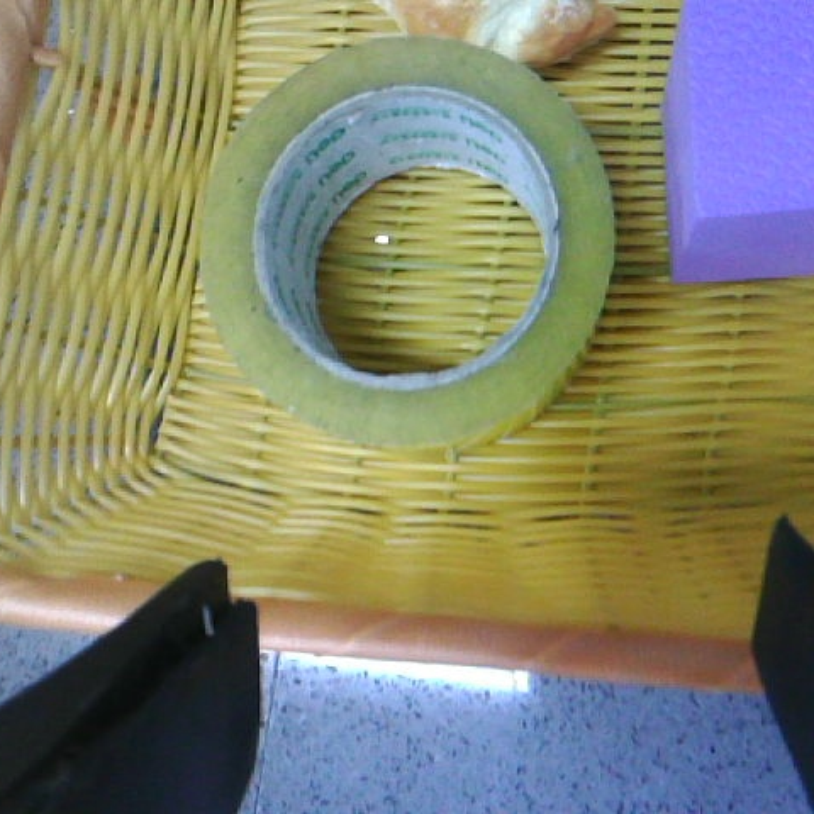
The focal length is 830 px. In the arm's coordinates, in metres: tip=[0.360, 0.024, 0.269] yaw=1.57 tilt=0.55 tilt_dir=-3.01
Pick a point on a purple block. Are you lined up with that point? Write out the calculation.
Purple block: at (808, 131)
Spot straight below the gripper: (537, 584)
Error right in the image ≈ 0.071 m
Error up in the image ≈ 0.108 m
Image right, in the arm's axes = (cos(yaw), sin(yaw)) = (cos(1.57), sin(1.57)) = (0.001, 1.000)
Image up, in the arm's axes = (-sin(yaw), cos(yaw)) = (-1.000, 0.001)
Move = error right · image right + error up · image up = 0.071 · (0.001, 1.000) + 0.108 · (-1.000, 0.001) = (-0.108, 0.071) m
Goal = tip + move = (0.360, 0.024) + (-0.108, 0.071) = (0.252, 0.095) m
Length of the move = √((-0.108)² + 0.071²) = 0.129 m
Lined up (within 0.02 m)? 0.129 ≥ 0.02, so no
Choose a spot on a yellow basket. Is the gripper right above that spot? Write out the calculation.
Yellow basket: at (589, 543)
Spot straight below the gripper: (537, 584)
Error right in the image ≈ 0.014 m
Error up in the image ≈ 0.011 m
Image right, in the arm's axes = (cos(yaw), sin(yaw)) = (cos(1.57), sin(1.57)) = (0.001, 1.000)
Image up, in the arm's axes = (-sin(yaw), cos(yaw)) = (-1.000, 0.001)
Move = error right · image right + error up · image up = 0.014 · (0.001, 1.000) + 0.011 · (-1.000, 0.001) = (-0.011, 0.014) m
Goal = tip + move = (0.360, 0.024) + (-0.011, 0.014) = (0.349, 0.038) m
Length of the move = √((-0.011)² + 0.014²) = 0.018 m
Lined up (within 0.02 m)? 0.018 < 0.02, so yes
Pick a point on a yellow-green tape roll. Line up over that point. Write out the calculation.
Yellow-green tape roll: at (382, 109)
Spot straight below the gripper: (537, 584)
Error right in the image ≈ -0.038 m
Error up in the image ≈ 0.130 m
Image right, in the arm's axes = (cos(yaw), sin(yaw)) = (cos(1.57), sin(1.57)) = (0.001, 1.000)
Image up, in the arm's axes = (-sin(yaw), cos(yaw)) = (-1.000, 0.001)
Move = error right · image right + error up · image up = -0.038 · (0.001, 1.000) + 0.130 · (-1.000, 0.001) = (-0.130, -0.038) m
Goal = tip + move = (0.360, 0.024) + (-0.130, -0.038) = (0.230, -0.014) m
Length of the move = √((-0.130)² + (-0.038)²) = 0.135 m
Already lined up (within 0.02 m)? 0.135 ≥ 0.02, so no
